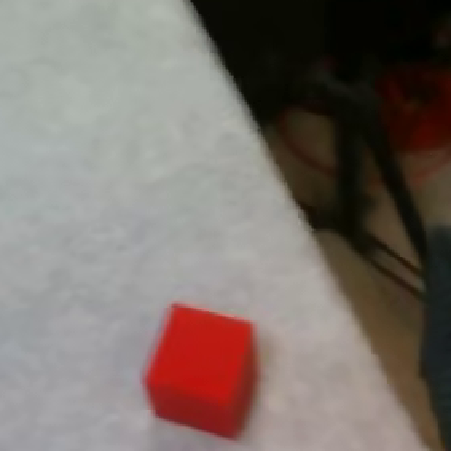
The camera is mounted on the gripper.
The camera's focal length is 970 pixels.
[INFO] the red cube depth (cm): 41.5
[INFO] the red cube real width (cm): 4.7
